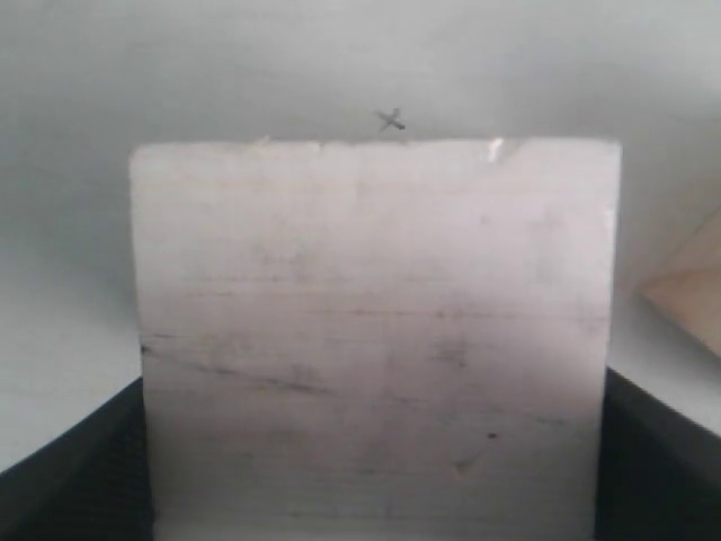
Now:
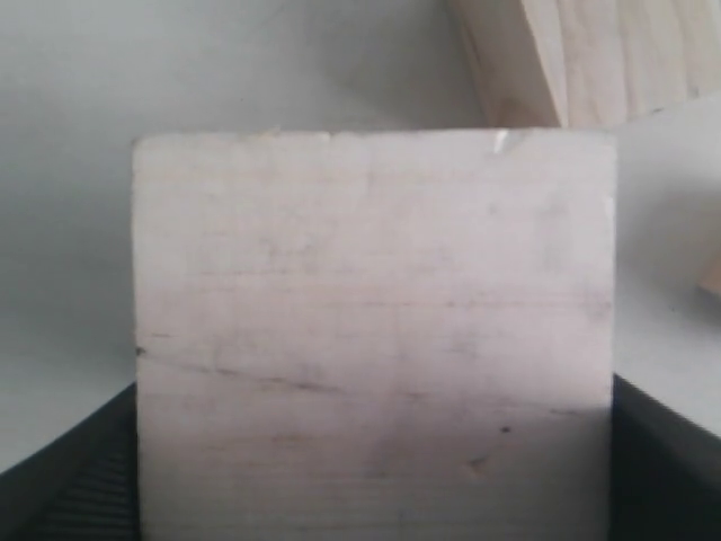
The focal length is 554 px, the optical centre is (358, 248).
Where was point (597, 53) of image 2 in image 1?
out of view
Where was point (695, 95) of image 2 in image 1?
out of view
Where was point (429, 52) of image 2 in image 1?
out of view
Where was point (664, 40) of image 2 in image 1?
out of view
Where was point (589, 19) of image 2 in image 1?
out of view
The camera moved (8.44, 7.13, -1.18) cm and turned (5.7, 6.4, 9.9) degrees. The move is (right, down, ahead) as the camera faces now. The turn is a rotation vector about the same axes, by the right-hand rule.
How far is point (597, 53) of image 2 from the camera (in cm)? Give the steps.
Match in image 1: out of view, so can't triangulate
Depth ≈ 12.3 cm
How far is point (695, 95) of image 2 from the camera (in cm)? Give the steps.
Match in image 1: out of view, so can't triangulate
Depth ≈ 12.3 cm
